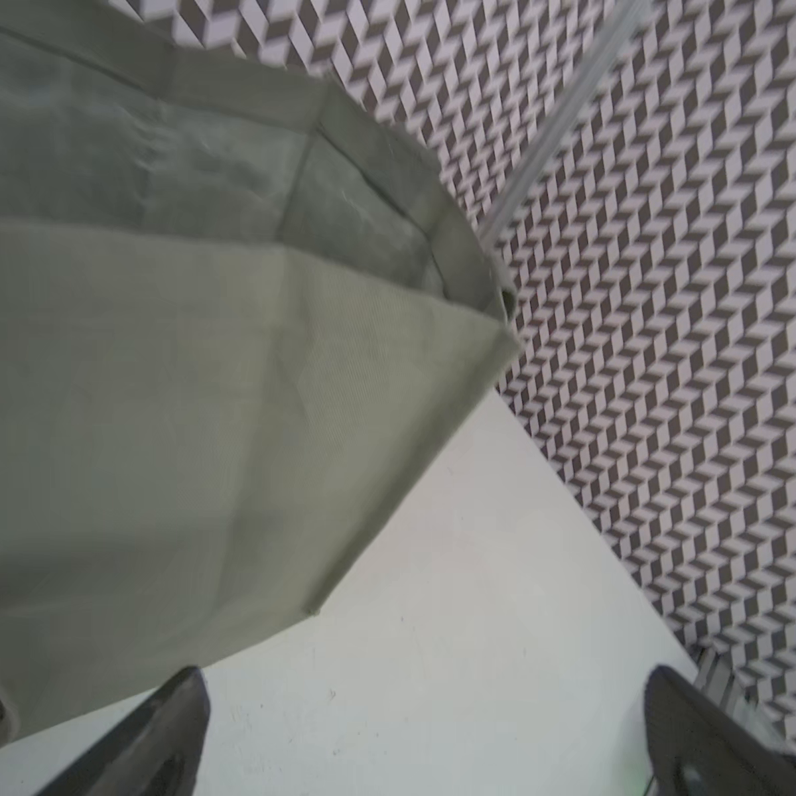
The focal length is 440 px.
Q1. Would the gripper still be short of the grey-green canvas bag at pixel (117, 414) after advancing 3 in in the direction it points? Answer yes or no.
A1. No

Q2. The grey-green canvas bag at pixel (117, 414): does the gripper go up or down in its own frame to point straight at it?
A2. Up

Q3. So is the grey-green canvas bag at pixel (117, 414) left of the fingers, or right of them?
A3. Left

